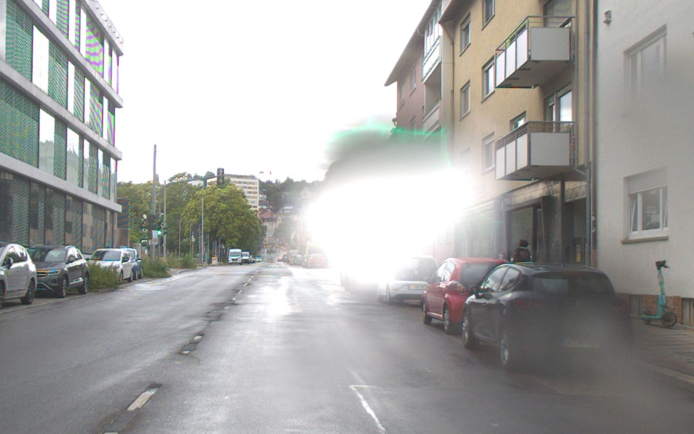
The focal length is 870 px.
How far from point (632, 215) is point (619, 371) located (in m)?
8.80

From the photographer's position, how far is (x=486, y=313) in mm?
13565

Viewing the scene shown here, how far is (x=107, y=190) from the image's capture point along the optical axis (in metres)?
57.5

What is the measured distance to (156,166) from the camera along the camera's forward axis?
74.8m

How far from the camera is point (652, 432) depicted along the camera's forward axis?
8.01 m

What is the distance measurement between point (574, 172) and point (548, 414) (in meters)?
16.2

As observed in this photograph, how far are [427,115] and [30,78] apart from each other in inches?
760

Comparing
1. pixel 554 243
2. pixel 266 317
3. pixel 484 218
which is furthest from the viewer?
pixel 484 218

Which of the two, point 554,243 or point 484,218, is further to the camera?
point 484,218

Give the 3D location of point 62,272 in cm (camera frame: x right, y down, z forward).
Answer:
(-877, 162, 2621)

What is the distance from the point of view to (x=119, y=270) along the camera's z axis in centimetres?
3703

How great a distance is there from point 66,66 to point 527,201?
2881 centimetres

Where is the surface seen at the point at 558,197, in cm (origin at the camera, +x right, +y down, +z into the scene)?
(602, -52, 2508)

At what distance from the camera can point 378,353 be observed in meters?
13.4

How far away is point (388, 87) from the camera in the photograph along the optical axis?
190ft

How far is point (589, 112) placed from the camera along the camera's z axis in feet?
73.7

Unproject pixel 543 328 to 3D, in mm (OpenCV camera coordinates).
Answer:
(2644, 1435, 11820)

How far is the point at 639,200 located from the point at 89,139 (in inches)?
1501

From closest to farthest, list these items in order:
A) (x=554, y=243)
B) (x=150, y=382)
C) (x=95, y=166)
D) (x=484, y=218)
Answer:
(x=150, y=382), (x=554, y=243), (x=484, y=218), (x=95, y=166)

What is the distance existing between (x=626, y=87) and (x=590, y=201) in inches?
123

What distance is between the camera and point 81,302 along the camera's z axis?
83.3 ft

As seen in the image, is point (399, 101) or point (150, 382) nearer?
point (150, 382)

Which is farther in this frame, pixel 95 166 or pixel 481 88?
pixel 95 166
